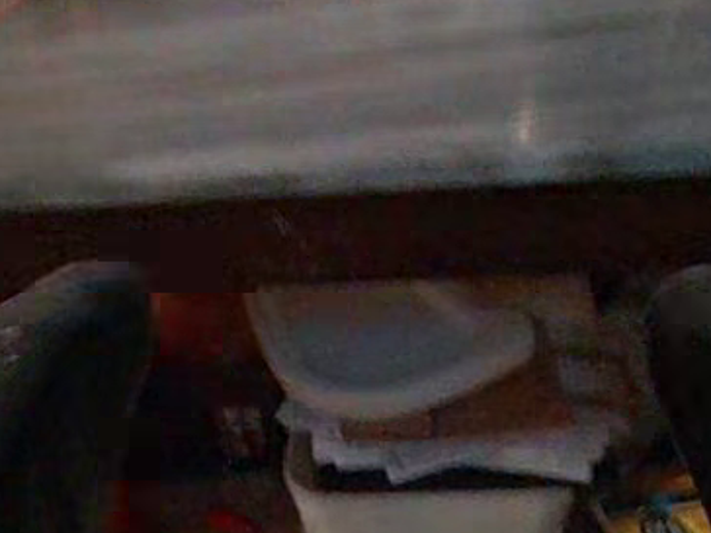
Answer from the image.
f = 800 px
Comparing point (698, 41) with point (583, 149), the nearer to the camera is point (583, 149).
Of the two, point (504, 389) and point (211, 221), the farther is point (504, 389).
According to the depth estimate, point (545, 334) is 36.7 inches from the camera.
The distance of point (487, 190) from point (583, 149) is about 1.9 inches.
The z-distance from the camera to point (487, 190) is 15.1 inches.
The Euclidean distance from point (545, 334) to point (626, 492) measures 7.9 inches.
